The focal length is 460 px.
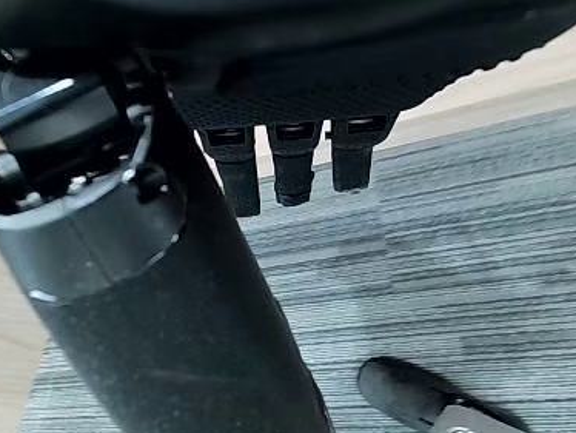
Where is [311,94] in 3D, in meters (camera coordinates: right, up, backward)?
(0.003, 0.018, -0.072)

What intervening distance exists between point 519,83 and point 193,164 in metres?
0.581

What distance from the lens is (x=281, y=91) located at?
2.75 inches

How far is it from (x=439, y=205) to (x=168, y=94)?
58.2 cm

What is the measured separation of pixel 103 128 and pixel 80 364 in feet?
0.113

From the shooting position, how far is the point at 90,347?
2.41 inches

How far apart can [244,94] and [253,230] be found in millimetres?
610

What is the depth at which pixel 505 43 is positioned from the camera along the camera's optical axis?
0.213 feet

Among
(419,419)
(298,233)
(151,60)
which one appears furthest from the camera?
(298,233)

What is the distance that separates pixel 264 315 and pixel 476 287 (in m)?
0.545

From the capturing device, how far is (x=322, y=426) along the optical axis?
89mm

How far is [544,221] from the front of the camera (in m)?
0.568

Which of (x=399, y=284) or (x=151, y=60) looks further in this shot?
(x=399, y=284)

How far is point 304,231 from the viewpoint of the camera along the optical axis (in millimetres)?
651

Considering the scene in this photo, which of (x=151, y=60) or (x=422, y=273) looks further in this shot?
(x=422, y=273)

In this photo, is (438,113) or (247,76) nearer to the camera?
(247,76)

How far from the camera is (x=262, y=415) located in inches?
2.98

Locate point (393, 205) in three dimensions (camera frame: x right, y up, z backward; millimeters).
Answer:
(134, 13, -624)

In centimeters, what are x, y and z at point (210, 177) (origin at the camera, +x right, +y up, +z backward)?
(-1.1, 0.6, -6.6)

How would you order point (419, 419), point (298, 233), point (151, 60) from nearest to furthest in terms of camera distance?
point (151, 60)
point (419, 419)
point (298, 233)

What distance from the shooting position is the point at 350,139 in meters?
0.123

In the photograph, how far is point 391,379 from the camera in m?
0.546

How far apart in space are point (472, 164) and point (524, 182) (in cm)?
6.1
